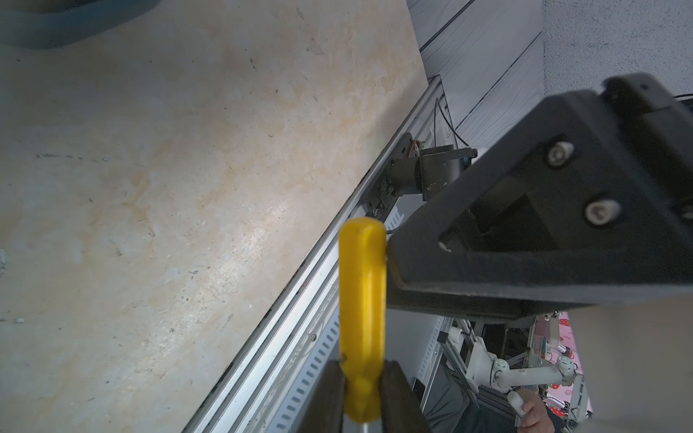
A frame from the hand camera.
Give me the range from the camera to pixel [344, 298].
82 mm

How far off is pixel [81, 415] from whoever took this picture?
191 mm

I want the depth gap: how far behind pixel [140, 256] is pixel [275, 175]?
89 mm

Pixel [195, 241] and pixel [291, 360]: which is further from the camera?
pixel [291, 360]

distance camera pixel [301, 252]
336 mm

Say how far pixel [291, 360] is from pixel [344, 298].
302 mm

